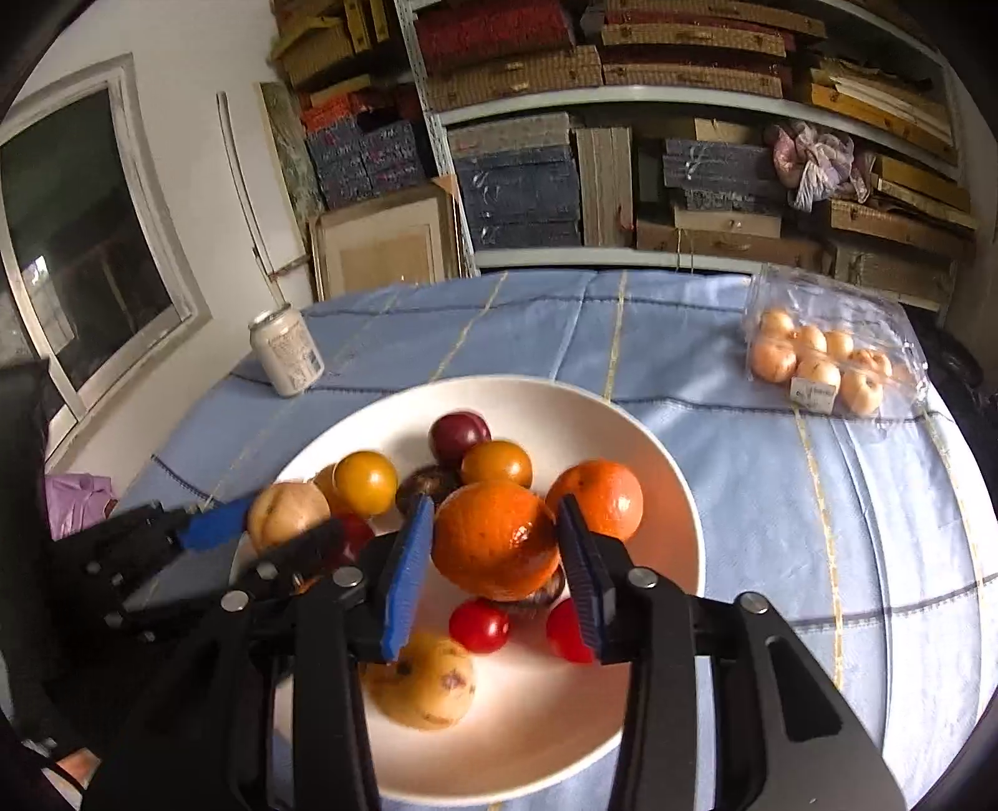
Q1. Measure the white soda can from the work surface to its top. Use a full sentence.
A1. As it sits, the white soda can is 8.4 cm tall.

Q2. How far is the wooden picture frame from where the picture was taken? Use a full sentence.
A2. The wooden picture frame lies at roughly 116.9 cm from the camera.

